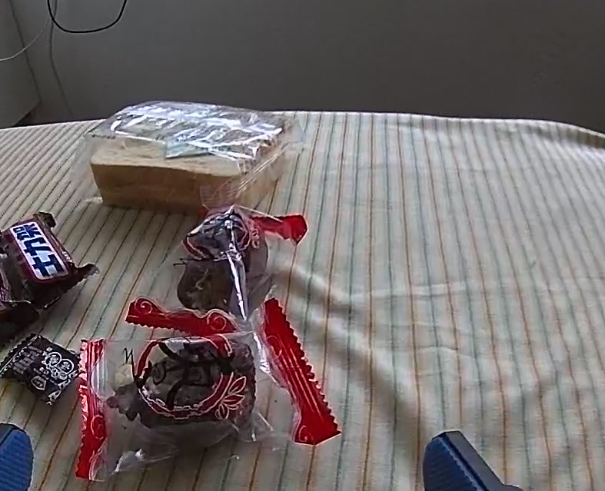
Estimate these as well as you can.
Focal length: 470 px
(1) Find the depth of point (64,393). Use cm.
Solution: 16.7
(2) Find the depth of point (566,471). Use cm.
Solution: 14.0
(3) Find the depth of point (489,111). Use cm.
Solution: 70.7
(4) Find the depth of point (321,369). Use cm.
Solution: 18.0
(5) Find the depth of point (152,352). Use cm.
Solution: 14.8
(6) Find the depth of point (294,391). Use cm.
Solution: 15.4
